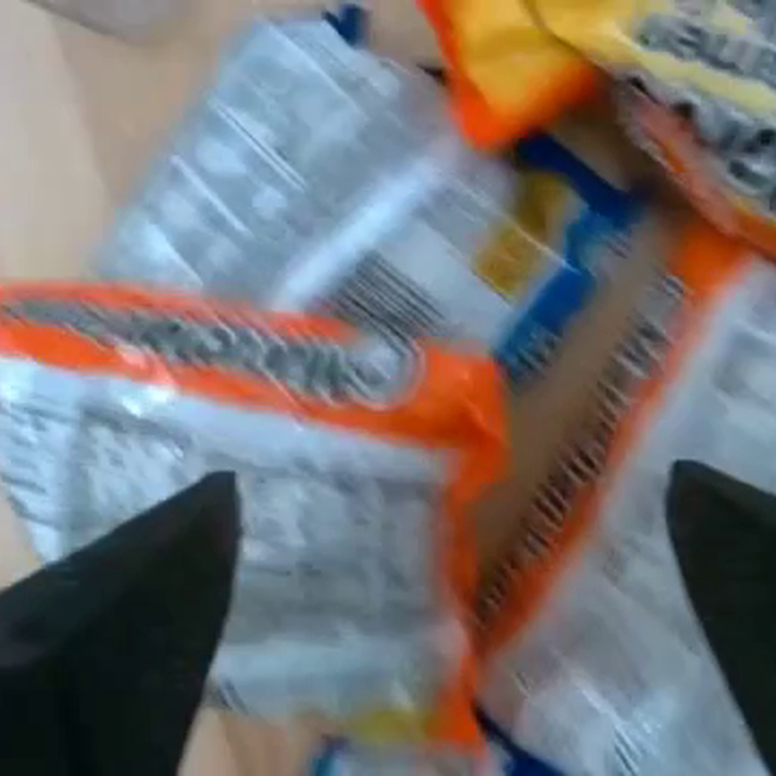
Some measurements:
Under 1.5 cm from my fingertips to the orange-trimmed packet @ (330, 509)?
no

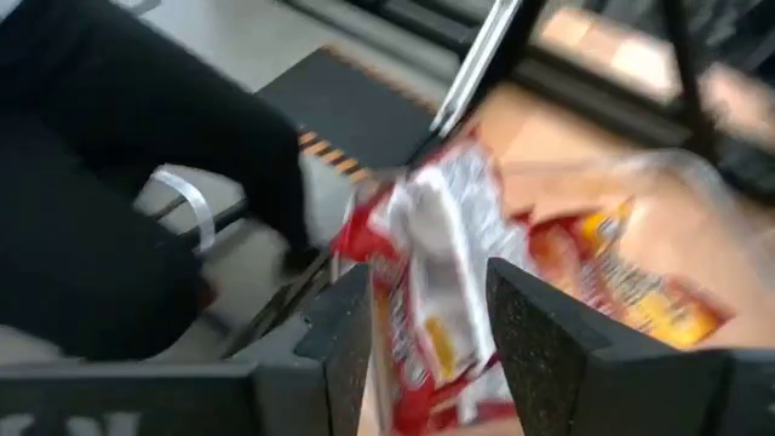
Under 20 cm from my fingertips to the red-and-white packet @ (431, 242)?
yes

